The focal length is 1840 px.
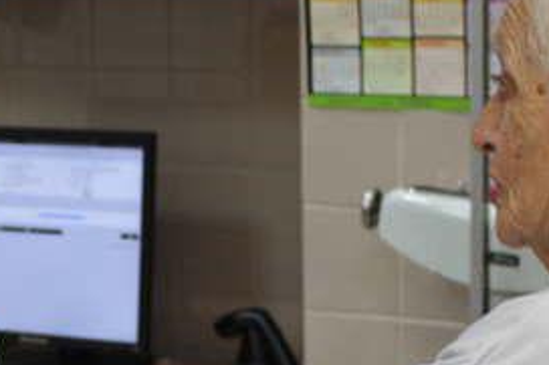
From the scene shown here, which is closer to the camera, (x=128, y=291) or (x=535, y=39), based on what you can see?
(x=535, y=39)

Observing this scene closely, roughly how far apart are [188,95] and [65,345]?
0.56m

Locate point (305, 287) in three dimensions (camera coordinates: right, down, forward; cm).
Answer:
(5, 18, 321)

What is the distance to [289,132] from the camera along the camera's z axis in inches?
139

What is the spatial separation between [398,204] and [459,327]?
1.10ft

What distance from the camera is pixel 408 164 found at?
10.2 feet

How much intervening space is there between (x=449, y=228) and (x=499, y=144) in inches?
43.8

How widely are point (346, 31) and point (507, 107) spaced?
4.95 feet

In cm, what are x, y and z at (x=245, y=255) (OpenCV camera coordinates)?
(-6, 14, 361)

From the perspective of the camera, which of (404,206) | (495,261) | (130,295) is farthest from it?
(130,295)

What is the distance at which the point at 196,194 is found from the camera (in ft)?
11.9

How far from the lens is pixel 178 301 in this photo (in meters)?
3.69

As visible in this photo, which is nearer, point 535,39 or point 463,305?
point 535,39

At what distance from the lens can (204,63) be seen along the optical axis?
3.60m

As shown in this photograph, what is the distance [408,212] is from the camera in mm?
2855

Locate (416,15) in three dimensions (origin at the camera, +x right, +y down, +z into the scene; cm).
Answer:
(24, -28, 312)

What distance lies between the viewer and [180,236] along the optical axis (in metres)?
3.66

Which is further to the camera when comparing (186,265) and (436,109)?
(186,265)

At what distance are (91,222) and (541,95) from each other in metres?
1.89

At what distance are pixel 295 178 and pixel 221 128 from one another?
19cm

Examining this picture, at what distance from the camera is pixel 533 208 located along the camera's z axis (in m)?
1.66

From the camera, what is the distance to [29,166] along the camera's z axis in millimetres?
3495

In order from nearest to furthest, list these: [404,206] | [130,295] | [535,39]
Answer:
[535,39] → [404,206] → [130,295]
